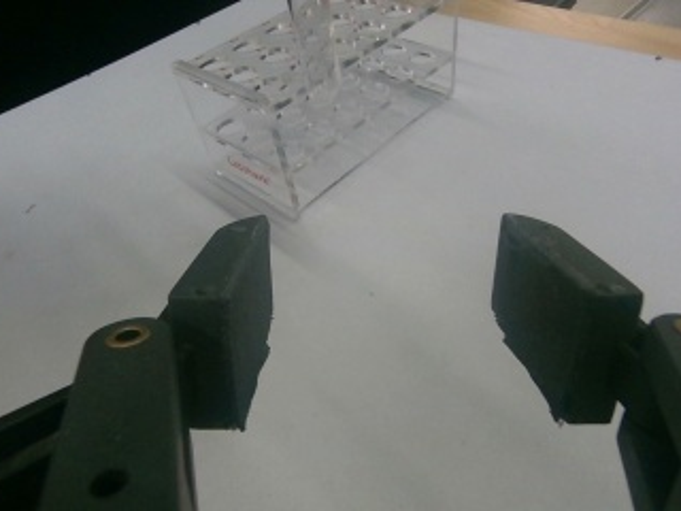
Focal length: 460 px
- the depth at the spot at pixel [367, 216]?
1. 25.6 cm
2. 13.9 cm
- 1.
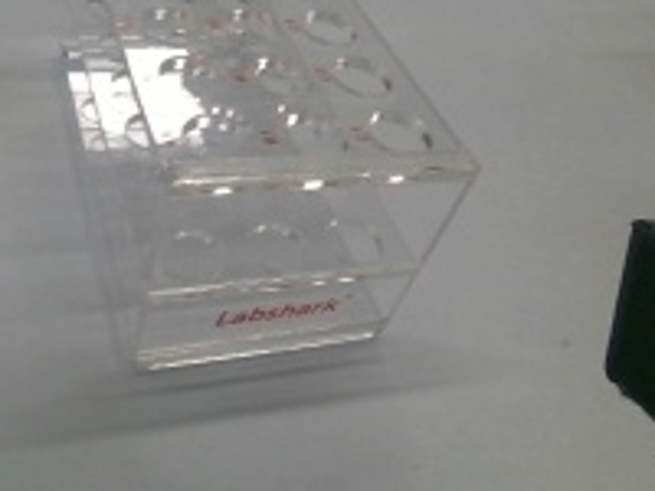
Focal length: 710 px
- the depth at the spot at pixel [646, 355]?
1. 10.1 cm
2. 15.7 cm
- 1.
